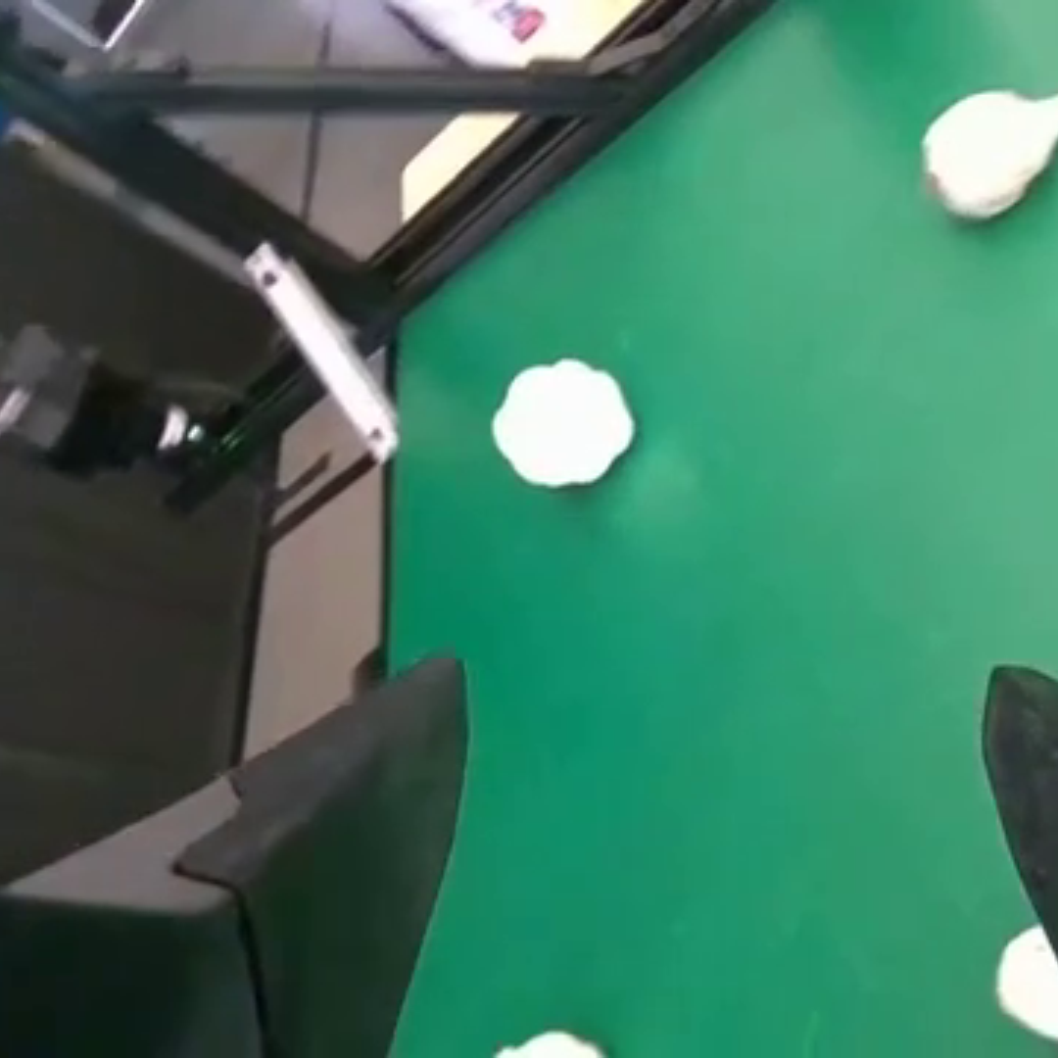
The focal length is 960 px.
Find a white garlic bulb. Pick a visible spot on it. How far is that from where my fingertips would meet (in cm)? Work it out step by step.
Where the fingertips would meet: at (736, 700), depth ~ 10.9 cm
White garlic bulb: at (991, 136), depth ~ 34.5 cm
Ahead = object depth - fingertip depth = 34.5 - 10.9 = 23.6 cm
Right of the fingertips ~ 11.6 cm
Down from the fingertips ~ -16.4 cm
Total distance = sqrt(ahead**2 + right**2 + down**2) = sqrt(23.6**2 + 11.6**2 + (-16.4)**2) = 31.0 cm
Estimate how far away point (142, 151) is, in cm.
54.0
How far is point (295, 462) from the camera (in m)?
2.760
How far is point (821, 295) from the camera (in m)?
0.411
